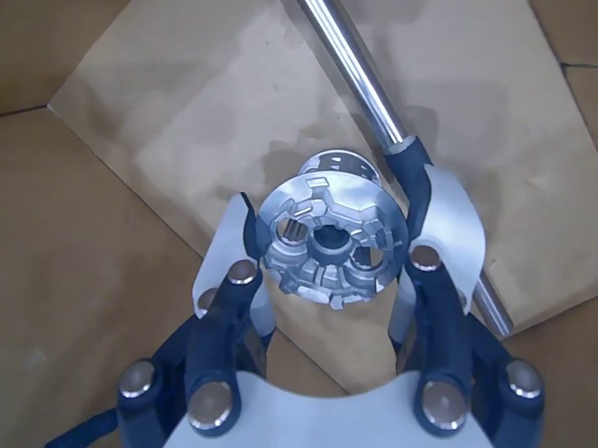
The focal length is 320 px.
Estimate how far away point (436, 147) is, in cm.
15.9
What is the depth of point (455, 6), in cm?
13.3
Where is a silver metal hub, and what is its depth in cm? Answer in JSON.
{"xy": [333, 237], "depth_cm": 12.3}
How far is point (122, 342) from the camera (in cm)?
12.8
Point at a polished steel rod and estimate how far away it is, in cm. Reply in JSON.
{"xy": [339, 48], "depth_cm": 13.1}
